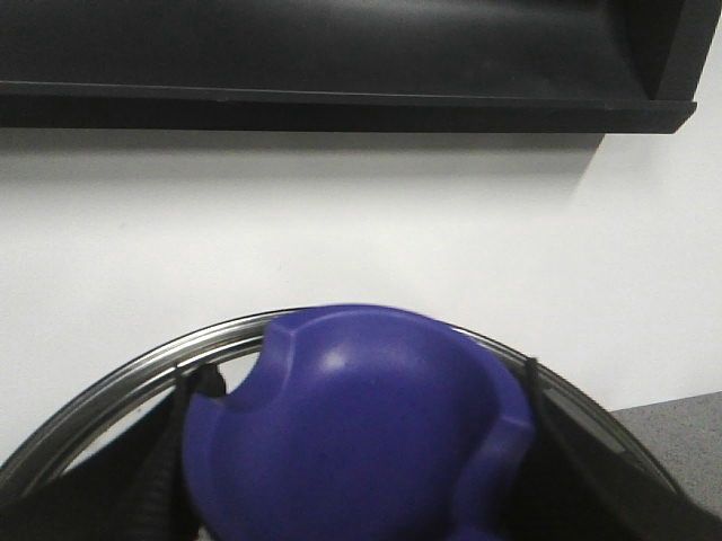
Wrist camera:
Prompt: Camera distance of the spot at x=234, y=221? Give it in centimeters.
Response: 38.3 cm

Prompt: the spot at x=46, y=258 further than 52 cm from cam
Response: No

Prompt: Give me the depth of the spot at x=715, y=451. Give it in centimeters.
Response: 54.1 cm

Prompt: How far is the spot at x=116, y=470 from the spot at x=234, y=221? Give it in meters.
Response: 0.319 m

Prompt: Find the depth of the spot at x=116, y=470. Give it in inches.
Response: 2.9 in

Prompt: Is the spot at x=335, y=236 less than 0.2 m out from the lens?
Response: No

